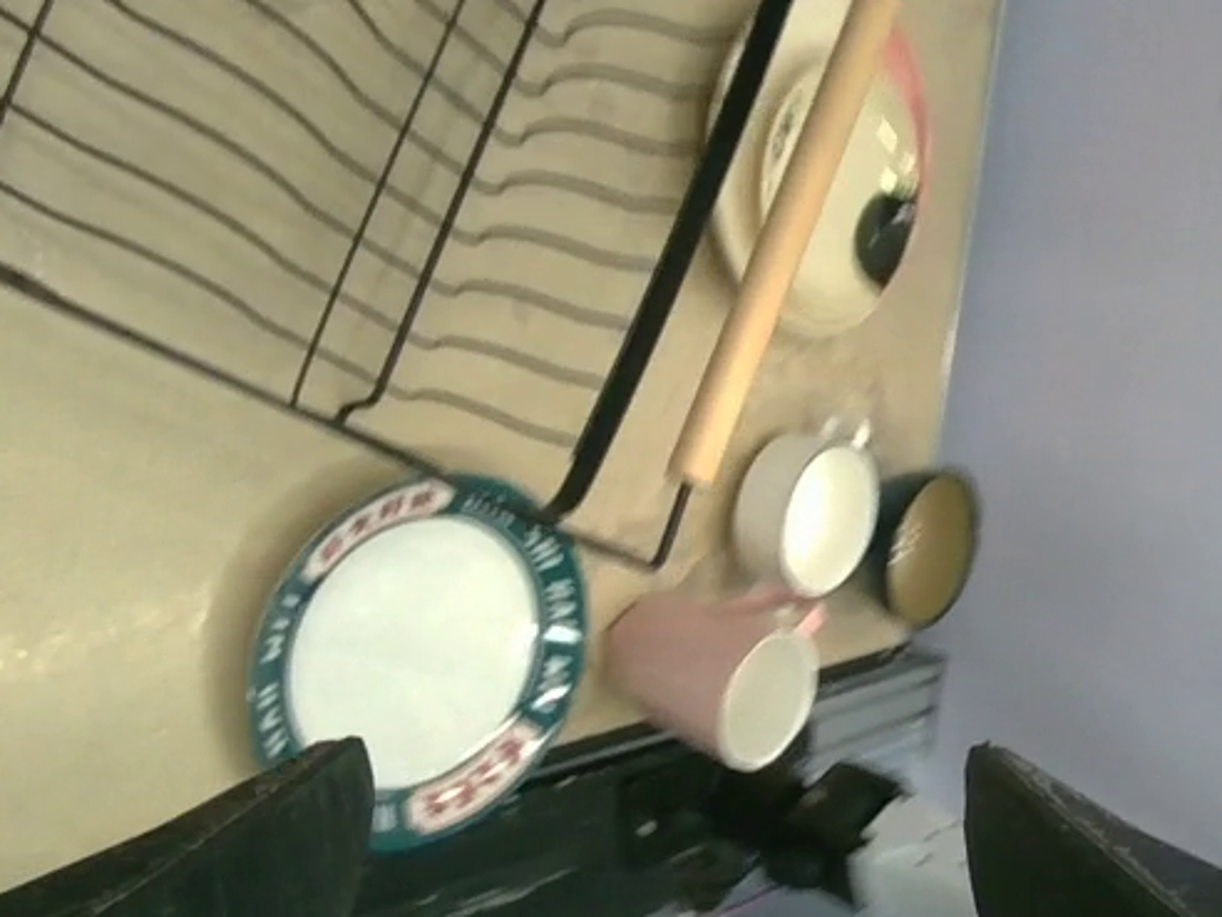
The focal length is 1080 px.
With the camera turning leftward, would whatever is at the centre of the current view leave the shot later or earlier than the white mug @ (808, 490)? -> later
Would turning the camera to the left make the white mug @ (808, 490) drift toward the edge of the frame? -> yes
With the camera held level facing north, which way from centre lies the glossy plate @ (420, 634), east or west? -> west
